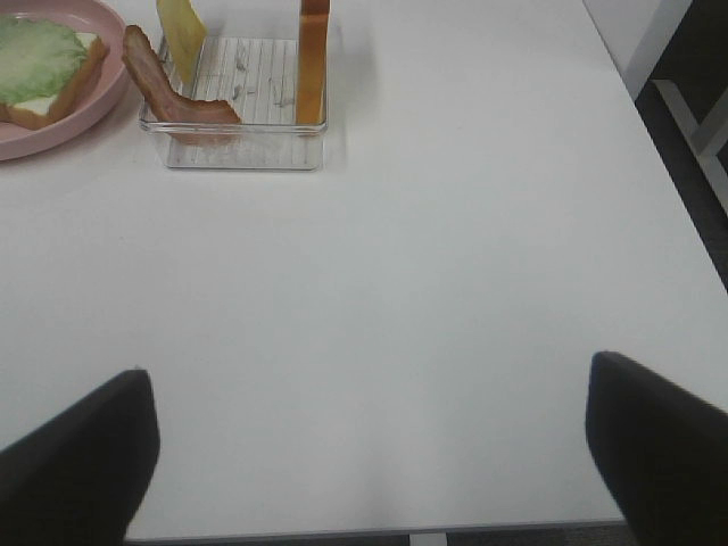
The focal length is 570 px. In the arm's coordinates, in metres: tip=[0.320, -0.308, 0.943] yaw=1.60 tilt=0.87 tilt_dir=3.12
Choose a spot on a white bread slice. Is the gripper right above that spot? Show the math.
White bread slice: at (39, 113)
Where the gripper would land: (330, 503)
Offset right in the image ≈ -0.225 m
Offset up in the image ≈ 0.272 m
Image right, in the arm's axes = (cos(yaw), sin(yaw)) = (cos(1.60), sin(1.60)) = (-0.029, 1.000)
Image up, in the arm's axes = (-sin(yaw), cos(yaw)) = (-1.000, -0.029)
Move = offset right × image right + offset up × image up = -0.225 × (-0.029, 1.000) + 0.272 × (-1.000, -0.029) = (-0.265, -0.233) m
Target = tip + move = (0.320, -0.308) + (-0.265, -0.233) = (0.055, -0.541) m
Distance to move = √((-0.265)² + (-0.233)²) = 0.353 m
Lined up (within 0.02 m)? 0.353 ≥ 0.02, so no
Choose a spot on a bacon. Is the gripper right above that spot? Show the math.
Bacon: at (171, 107)
Where the gripper would land: (330, 503)
Offset right in the image ≈ -0.126 m
Offset up in the image ≈ 0.274 m
Image right, in the arm's axes = (cos(yaw), sin(yaw)) = (cos(1.60), sin(1.60)) = (-0.029, 1.000)
Image up, in the arm's axes = (-sin(yaw), cos(yaw)) = (-1.000, -0.029)
Move = offset right × image right + offset up × image up = -0.126 × (-0.029, 1.000) + 0.274 × (-1.000, -0.029) = (-0.270, -0.134) m
Target = tip + move = (0.320, -0.308) + (-0.270, -0.134) = (0.050, -0.442) m
Distance to move = √((-0.270)² + (-0.134)²) = 0.301 m
Lined up (within 0.02 m)? 0.301 ≥ 0.02, so no
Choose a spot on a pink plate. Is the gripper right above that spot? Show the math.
Pink plate: at (18, 139)
Where the gripper would land: (330, 503)
Offset right in the image ≈ -0.228 m
Offset up in the image ≈ 0.240 m
Image right, in the arm's axes = (cos(yaw), sin(yaw)) = (cos(1.60), sin(1.60)) = (-0.029, 1.000)
Image up, in the arm's axes = (-sin(yaw), cos(yaw)) = (-1.000, -0.029)
Move = offset right × image right + offset up × image up = -0.228 × (-0.029, 1.000) + 0.240 × (-1.000, -0.029) = (-0.233, -0.235) m
Target = tip + move = (0.320, -0.308) + (-0.233, -0.235) = (0.087, -0.543) m
Distance to move = √((-0.233)² + (-0.235)²) = 0.331 m
Lined up (within 0.02 m)? 0.331 ≥ 0.02, so no
